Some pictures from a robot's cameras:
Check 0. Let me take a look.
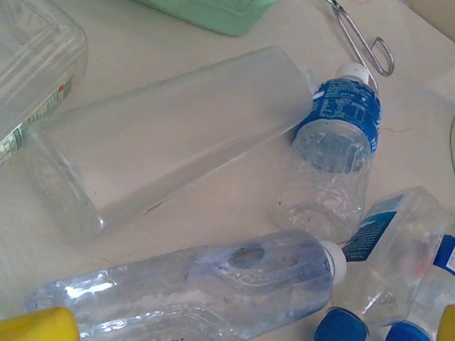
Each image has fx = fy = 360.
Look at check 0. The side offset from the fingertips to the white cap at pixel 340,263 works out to 5.7 cm right.
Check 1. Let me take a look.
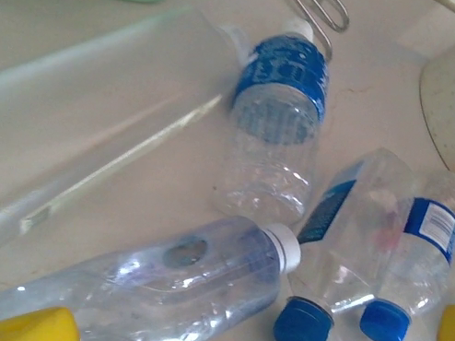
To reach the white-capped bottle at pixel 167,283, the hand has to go left.
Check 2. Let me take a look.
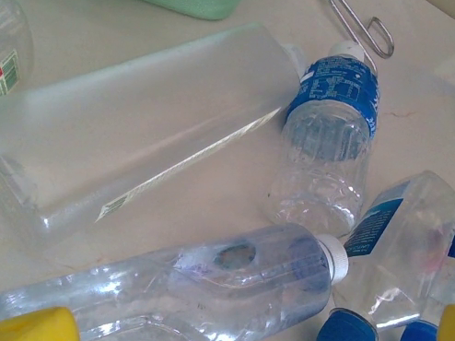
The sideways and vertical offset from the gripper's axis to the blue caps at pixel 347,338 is 5.2 cm right and 9.2 cm down.
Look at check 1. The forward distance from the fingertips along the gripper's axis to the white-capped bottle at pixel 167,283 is 5.4 cm.
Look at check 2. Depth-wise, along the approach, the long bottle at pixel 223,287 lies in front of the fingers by 5.6 cm.
